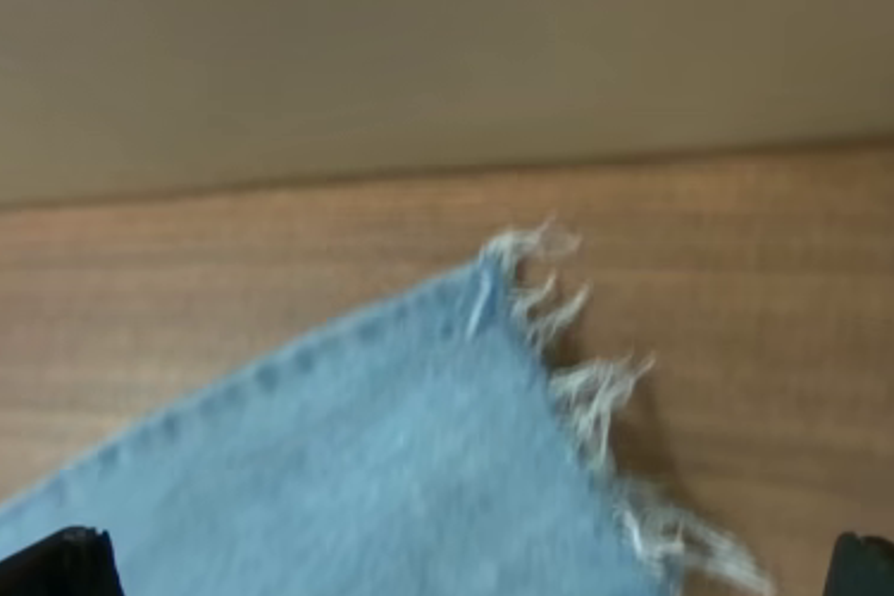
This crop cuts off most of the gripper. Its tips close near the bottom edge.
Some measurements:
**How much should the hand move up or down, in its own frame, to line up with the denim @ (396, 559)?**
down by 11.1 centimeters

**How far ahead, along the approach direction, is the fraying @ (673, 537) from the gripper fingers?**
10.2 centimeters

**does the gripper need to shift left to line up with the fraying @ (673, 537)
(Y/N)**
N

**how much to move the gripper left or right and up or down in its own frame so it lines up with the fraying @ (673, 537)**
right by 5.8 centimeters / down by 8.8 centimeters

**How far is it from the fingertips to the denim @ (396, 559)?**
16.3 centimeters

